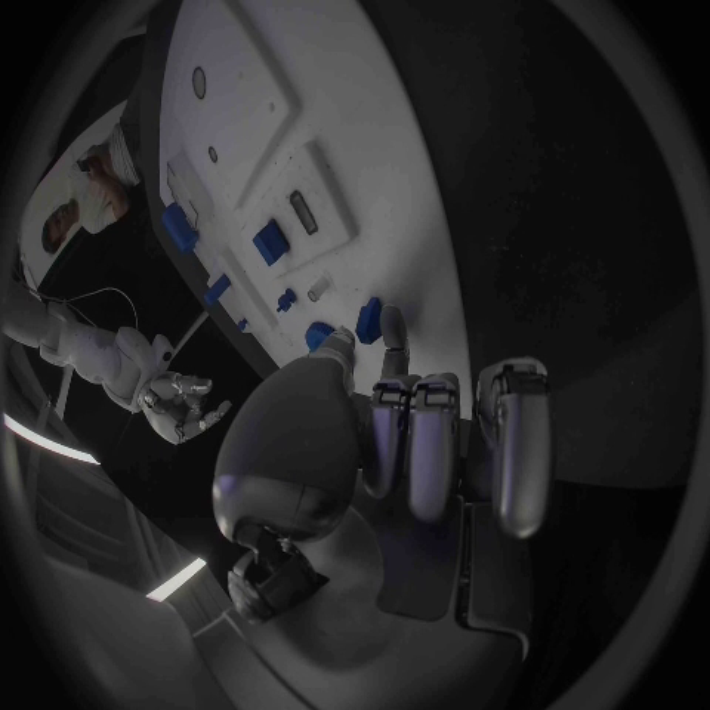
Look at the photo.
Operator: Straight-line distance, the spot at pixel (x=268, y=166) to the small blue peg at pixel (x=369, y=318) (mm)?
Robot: 115 millimeters
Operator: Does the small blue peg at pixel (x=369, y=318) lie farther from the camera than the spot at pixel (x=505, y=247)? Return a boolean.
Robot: true
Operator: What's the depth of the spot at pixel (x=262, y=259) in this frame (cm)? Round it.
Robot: 18 centimeters
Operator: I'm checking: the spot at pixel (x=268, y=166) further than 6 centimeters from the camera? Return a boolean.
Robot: true
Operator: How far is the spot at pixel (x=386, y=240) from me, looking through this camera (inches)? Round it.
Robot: 4 inches
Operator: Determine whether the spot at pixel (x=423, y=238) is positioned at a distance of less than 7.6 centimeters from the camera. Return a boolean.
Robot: false
